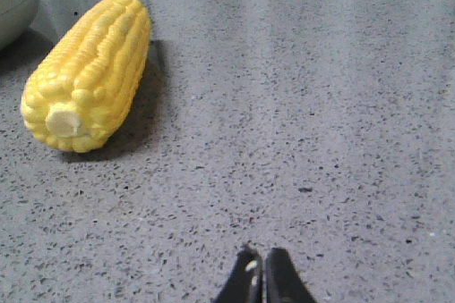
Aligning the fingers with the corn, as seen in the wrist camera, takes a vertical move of 0.036 m up.
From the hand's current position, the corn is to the left.
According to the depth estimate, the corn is 0.210 m from the camera.
